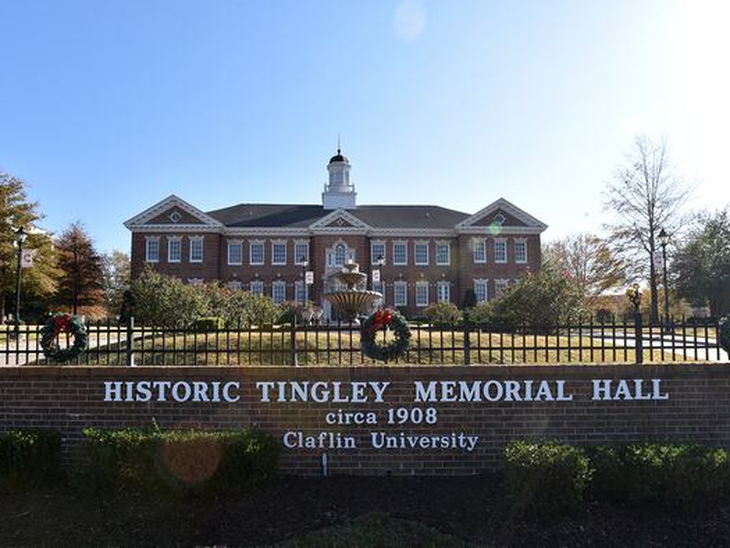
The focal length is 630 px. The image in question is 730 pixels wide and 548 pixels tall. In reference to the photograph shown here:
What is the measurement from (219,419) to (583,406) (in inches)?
168

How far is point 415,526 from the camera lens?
5952 millimetres

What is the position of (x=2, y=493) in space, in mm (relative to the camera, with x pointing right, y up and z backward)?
(-3951, -2384, -6903)

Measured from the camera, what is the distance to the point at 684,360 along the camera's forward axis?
860 centimetres

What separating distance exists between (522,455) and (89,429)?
4738mm

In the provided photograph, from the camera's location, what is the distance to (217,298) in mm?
26460

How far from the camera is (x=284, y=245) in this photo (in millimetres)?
53070

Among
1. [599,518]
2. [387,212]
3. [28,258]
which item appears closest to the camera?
[599,518]

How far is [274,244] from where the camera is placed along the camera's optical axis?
5298 centimetres

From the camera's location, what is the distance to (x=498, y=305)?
21073 millimetres

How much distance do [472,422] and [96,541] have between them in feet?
13.5

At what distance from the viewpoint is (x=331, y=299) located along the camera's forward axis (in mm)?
17079

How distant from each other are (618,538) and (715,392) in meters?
2.59

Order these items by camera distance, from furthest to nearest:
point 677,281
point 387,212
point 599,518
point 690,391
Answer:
point 387,212 → point 677,281 → point 690,391 → point 599,518

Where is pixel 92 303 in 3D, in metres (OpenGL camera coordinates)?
(-22.73, -2.50, -52.87)

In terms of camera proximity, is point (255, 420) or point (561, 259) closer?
point (255, 420)

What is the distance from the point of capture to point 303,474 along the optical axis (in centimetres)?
745

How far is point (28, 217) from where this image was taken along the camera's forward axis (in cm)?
3846

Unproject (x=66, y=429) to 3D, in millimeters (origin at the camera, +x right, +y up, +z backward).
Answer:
(-3579, -1856, -7590)

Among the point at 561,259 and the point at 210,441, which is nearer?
the point at 210,441

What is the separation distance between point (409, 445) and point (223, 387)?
7.54 feet

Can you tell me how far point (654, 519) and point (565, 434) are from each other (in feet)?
4.77

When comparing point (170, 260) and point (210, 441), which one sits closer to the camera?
point (210, 441)
